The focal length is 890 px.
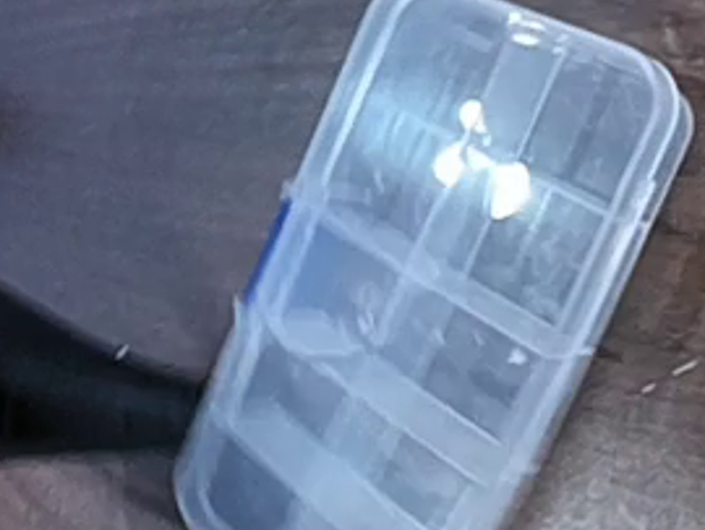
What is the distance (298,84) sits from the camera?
20.7 centimetres

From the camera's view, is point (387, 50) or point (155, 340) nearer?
point (387, 50)

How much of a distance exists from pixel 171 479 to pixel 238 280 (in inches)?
2.28

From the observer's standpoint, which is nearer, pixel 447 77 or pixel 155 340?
pixel 447 77

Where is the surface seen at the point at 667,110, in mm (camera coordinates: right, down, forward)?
(53, -25, 142)

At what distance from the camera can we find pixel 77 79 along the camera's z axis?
0.881 ft

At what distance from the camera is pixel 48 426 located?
0.20m

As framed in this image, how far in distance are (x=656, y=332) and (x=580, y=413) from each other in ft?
0.07

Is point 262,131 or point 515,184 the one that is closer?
point 515,184

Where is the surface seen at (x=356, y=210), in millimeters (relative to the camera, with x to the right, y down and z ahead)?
(1, -11, 174)

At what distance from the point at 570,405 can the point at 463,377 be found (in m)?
0.02

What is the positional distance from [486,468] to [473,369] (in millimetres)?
18

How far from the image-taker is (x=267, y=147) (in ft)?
0.69

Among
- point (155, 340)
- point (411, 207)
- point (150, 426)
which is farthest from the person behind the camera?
point (155, 340)

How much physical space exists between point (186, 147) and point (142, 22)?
48mm

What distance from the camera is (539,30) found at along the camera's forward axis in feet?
0.51

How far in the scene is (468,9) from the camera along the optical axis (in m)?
0.16

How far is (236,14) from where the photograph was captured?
0.733 ft

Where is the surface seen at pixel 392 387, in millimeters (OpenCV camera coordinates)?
(7, 23, 167)

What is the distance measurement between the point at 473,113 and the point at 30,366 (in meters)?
0.10

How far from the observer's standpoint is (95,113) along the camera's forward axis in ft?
0.85

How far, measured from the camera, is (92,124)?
0.854 ft

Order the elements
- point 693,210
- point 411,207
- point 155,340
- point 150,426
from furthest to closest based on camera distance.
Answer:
1. point 155,340
2. point 150,426
3. point 411,207
4. point 693,210
